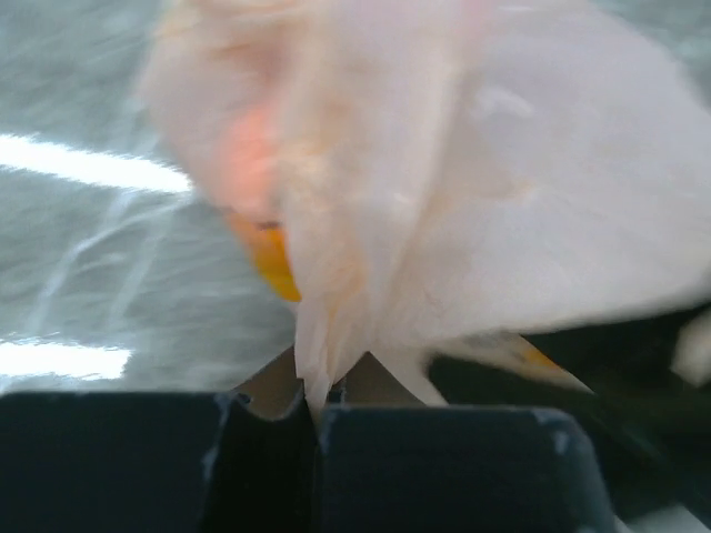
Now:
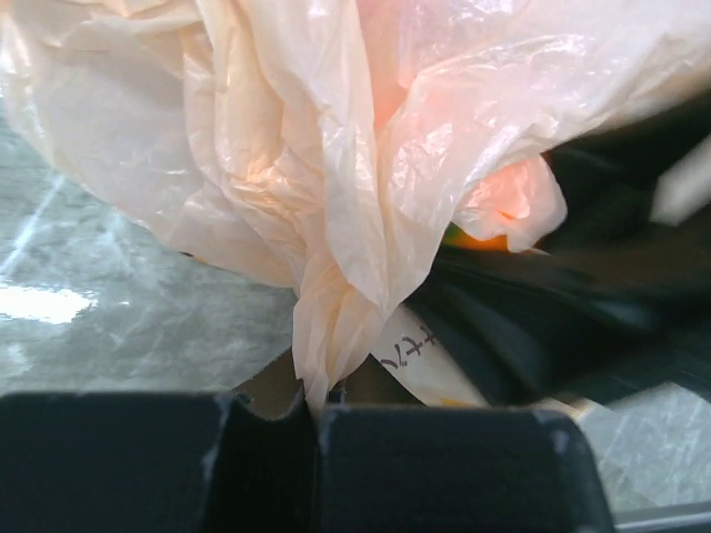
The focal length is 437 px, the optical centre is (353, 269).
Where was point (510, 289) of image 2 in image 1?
moved
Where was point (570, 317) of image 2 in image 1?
moved
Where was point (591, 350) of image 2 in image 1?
moved
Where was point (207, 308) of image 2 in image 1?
hidden
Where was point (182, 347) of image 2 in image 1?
hidden
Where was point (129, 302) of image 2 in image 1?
hidden
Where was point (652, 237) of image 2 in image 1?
moved
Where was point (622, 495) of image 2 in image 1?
out of view
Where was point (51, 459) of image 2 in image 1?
on the gripper
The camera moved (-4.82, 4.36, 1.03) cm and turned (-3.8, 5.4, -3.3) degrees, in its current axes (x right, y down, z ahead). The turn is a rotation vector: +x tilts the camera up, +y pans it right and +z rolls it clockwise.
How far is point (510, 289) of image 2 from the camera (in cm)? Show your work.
Same point in image 1: it moved, so can't triangulate
Estimated depth ~ 12.9 cm
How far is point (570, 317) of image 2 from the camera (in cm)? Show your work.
Same point in image 1: it moved, so can't triangulate
Estimated depth ~ 11.8 cm
